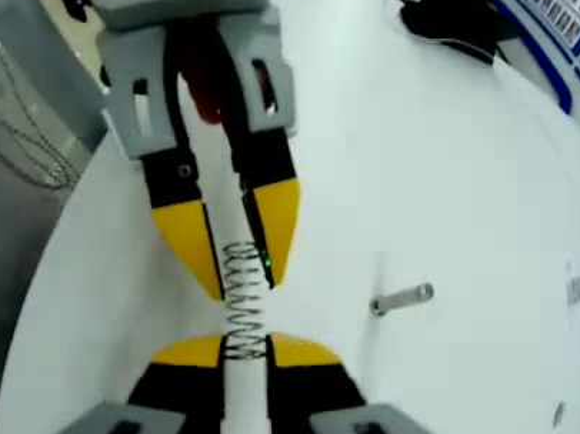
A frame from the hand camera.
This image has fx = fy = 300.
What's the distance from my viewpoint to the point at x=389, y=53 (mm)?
355 mm
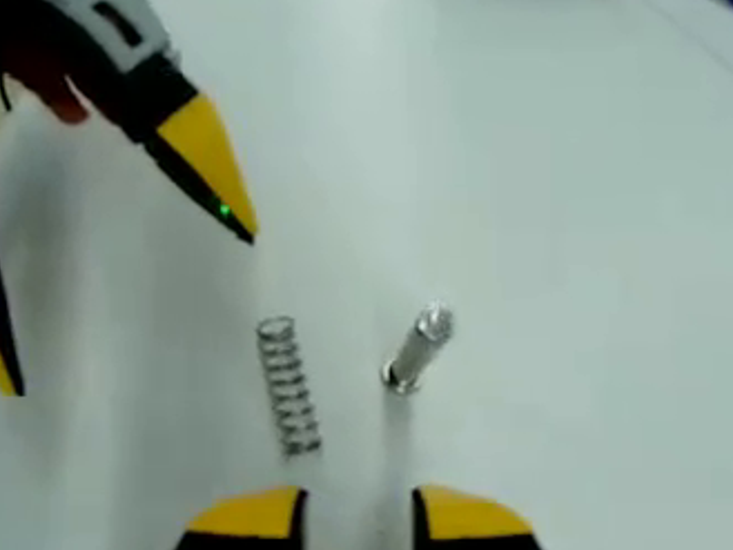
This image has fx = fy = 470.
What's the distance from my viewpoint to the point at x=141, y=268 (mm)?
192 mm
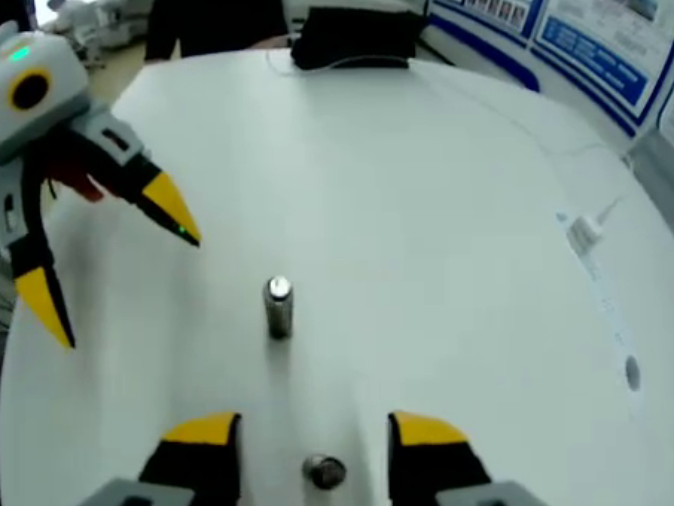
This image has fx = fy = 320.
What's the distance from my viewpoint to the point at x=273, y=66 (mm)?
463 mm
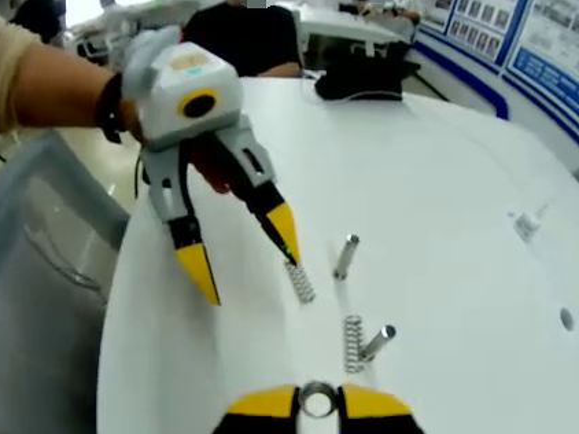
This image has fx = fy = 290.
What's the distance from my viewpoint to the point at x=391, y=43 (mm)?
1942 mm
